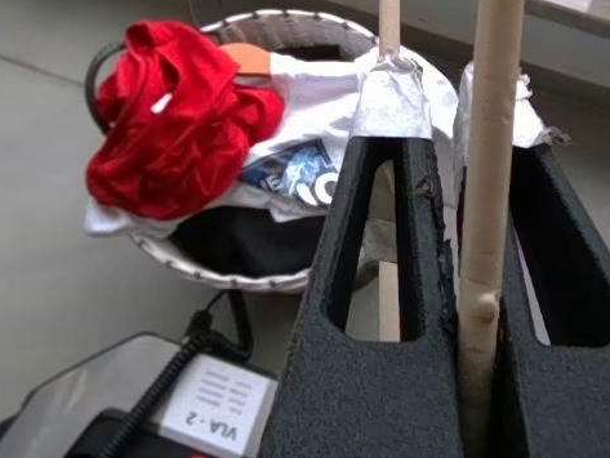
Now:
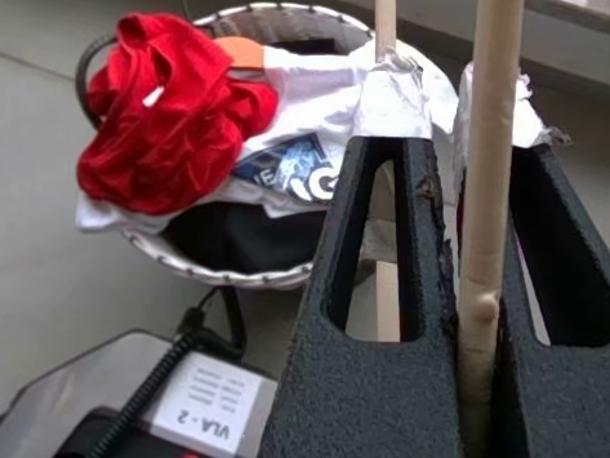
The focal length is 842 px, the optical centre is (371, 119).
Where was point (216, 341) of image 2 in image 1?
[223, 343]
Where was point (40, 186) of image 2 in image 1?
[49, 189]
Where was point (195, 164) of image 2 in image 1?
[202, 170]
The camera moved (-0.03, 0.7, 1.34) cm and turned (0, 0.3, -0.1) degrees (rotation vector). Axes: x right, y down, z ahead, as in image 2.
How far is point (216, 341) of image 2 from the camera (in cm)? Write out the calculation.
In image 1: (223, 343)
Lens distortion: small
Without the rotation = (223, 343) rotated by (0, -0.3, 0.1) degrees = (218, 343)
Disparity in x = 218 - 216 = 2 px, too small to triangulate
Depth ≈ 100.8 cm
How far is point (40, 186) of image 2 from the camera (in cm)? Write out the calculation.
In image 1: (49, 189)
Lens distortion: small
Without the rotation = (49, 189) rotated by (0, -0.3, 0.1) degrees = (44, 189)
Disparity in x = 44 - 40 = 4 px, too small to triangulate
Depth ≈ 131.0 cm
